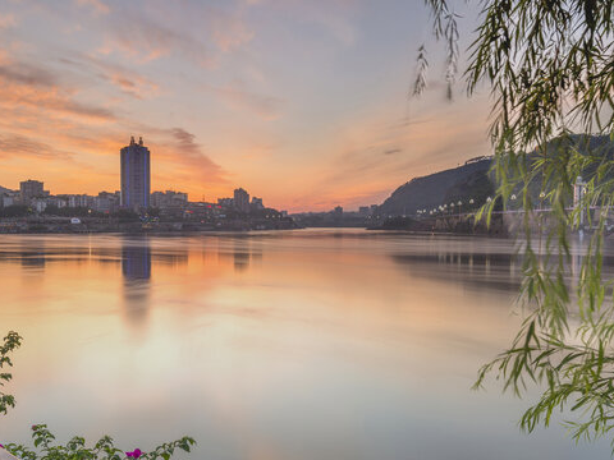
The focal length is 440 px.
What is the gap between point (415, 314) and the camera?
2144 cm

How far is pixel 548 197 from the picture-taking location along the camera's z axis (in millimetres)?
3569

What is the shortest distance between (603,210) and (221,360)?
474 inches

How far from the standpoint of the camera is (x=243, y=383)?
39.6 feet

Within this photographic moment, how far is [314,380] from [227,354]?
3751mm

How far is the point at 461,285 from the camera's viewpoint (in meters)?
30.5

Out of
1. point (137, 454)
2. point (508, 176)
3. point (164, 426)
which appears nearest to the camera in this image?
point (508, 176)

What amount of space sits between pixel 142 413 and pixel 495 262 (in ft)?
144

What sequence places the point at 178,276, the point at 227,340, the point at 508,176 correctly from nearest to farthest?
the point at 508,176, the point at 227,340, the point at 178,276

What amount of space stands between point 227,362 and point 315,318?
22.7 ft

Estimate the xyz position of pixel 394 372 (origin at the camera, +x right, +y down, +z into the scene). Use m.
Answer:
(2.58, 4.25, 13.24)

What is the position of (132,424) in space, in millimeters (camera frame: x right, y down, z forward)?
(-3923, 4378, 9495)

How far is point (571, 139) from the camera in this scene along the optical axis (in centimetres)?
344

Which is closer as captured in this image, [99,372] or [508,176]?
[508,176]

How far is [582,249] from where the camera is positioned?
207ft

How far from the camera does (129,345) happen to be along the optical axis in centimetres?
1521

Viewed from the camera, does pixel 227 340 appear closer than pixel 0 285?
Yes

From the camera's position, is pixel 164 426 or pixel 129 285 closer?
pixel 164 426

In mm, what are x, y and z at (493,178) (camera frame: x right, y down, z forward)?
(1508, -423, 3692)

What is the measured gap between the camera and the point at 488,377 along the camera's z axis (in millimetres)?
12780

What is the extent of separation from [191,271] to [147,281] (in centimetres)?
694

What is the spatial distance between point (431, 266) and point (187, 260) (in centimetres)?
2596

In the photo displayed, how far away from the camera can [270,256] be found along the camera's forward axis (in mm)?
54645
